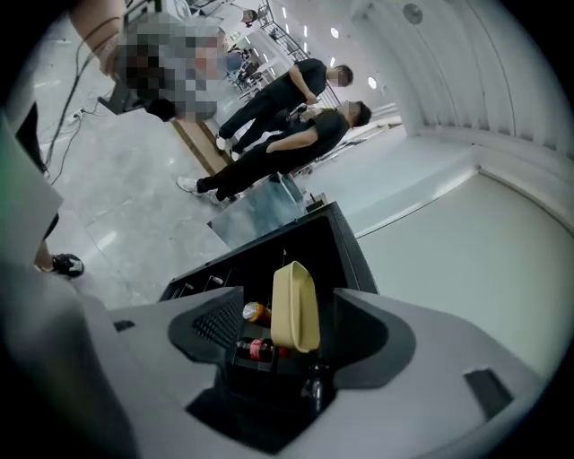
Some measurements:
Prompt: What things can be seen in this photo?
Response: A gripper, a pale yellow tray, a black bin with bottles in it, and several people standing on a shiny floor are in view.

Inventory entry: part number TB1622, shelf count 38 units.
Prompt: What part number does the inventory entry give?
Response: The inventory entry gives the part number TB1622.

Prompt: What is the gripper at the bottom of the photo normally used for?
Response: Grasping and holding objects

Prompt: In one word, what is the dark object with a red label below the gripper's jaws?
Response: Bottle

Prompt: Tell me the distance from the viewpoint to point <205, 227>. No need to be exact.
Response: 1132 mm

